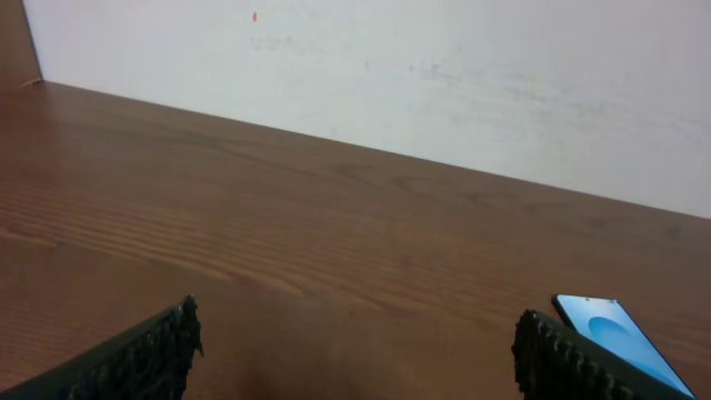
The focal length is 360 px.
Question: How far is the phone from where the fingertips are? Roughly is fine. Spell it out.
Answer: three hundred sixty-four millimetres

